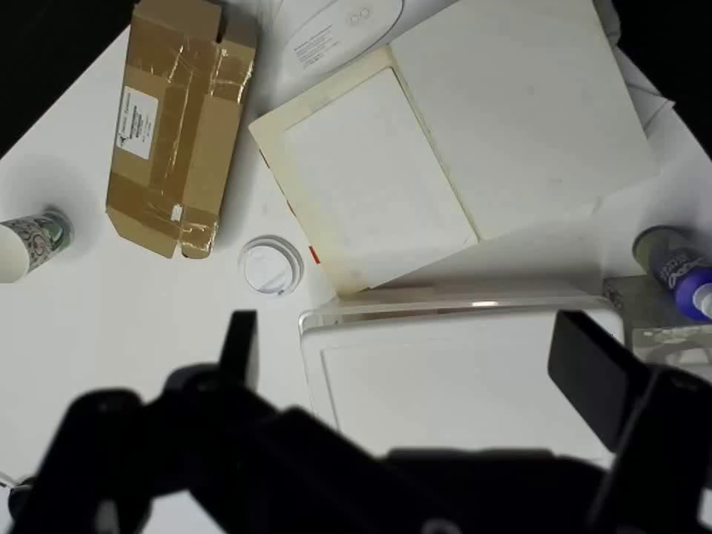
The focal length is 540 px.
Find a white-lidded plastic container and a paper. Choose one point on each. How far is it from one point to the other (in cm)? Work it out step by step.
White-lidded plastic container: pixel (452, 378), depth ≈ 59.0 cm
Paper: pixel (378, 167), depth ≈ 60.8 cm
Difference across the image ≈ 24.5 cm
Depth difference = 60.8 − 59.0 = 1.8 cm
Distance = √(difference across the image² + depth difference²) = √(24.5² + 1.8²) = 24.6 cm
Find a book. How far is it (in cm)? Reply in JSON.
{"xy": [519, 111], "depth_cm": 55.3}
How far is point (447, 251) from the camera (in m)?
0.62
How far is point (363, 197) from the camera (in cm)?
62.5
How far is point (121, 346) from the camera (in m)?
0.84
